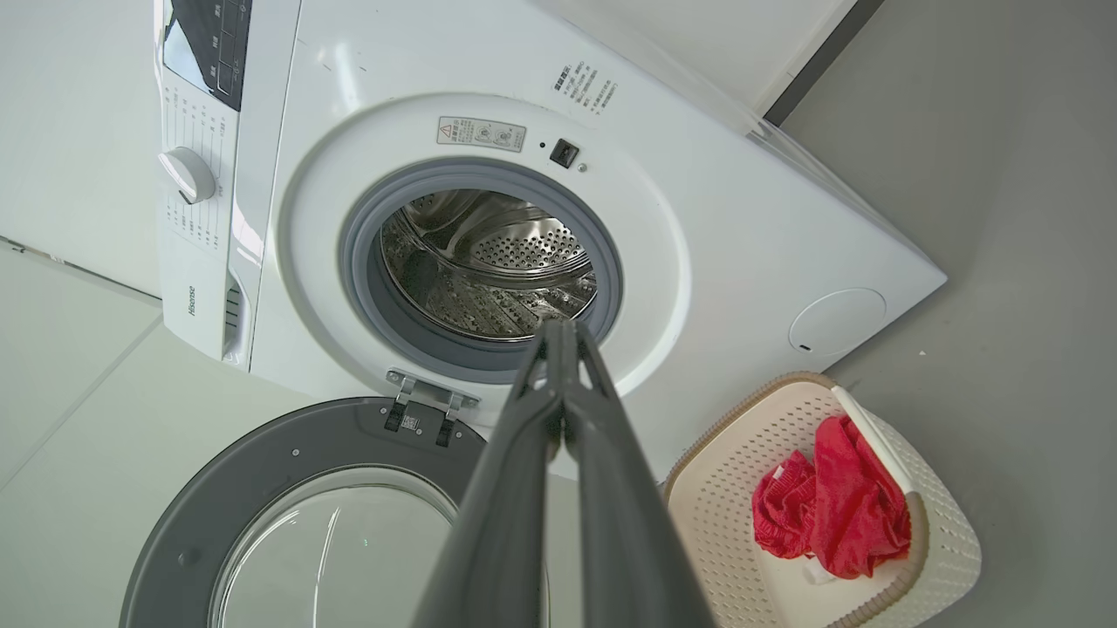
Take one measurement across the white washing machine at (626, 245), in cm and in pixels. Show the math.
Real size ~ 83.8 cm
Endpoints: (162, 138), (905, 310)
Size in pixels = sqrt((905 - 162)**2 + (310 - 138)**2) = 763 px
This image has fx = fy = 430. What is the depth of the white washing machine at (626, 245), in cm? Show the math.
Distance = focal length * real size / size in pixels = 430 * 83.8 / 763 = 47.2 cm
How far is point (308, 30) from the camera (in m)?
0.34
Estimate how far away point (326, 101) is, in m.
0.38
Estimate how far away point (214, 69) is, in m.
0.37
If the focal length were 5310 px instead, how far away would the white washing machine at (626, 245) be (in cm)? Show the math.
Distance = focal length * real size / size in pixels = 5310 * 83.8 / 763 = 583.2 cm
